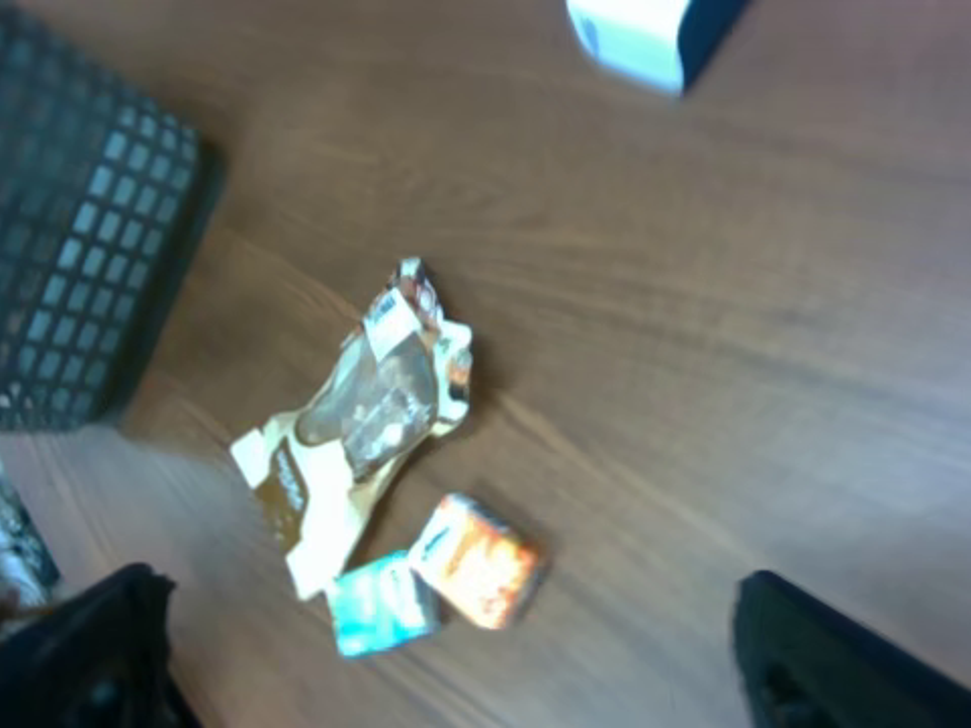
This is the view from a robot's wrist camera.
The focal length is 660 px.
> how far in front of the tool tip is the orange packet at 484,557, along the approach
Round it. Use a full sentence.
The along-axis distance from the fingertips to the orange packet at 484,557 works out to 0.24 m.
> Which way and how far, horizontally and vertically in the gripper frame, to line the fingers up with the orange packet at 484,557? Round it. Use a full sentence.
The alignment correction needed for the orange packet at 484,557 in the tool frame is 0.01 m right and 0.20 m down.
